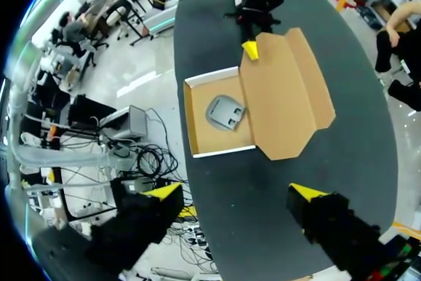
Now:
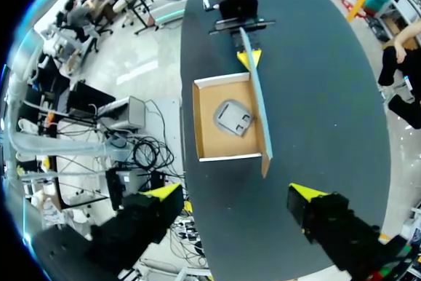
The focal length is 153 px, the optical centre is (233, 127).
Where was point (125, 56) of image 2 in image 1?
[123, 68]
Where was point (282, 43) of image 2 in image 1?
hidden
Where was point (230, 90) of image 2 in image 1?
[220, 86]
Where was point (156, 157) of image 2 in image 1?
[160, 164]
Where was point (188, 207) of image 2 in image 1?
[194, 212]
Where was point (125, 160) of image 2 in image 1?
[129, 169]
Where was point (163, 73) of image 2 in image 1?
[161, 81]
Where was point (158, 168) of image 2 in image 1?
[163, 175]
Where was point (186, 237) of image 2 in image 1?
[196, 243]
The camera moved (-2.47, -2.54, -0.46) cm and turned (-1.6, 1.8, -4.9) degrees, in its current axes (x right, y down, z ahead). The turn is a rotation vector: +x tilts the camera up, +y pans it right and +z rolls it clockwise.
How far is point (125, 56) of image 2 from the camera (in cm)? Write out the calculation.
In image 1: (123, 68)
Lens distortion: too large to triangulate
Depth ≈ 137.7 cm
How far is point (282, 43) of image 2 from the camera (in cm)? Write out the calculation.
In image 1: hidden, so can't triangulate
Depth ≈ 40.6 cm
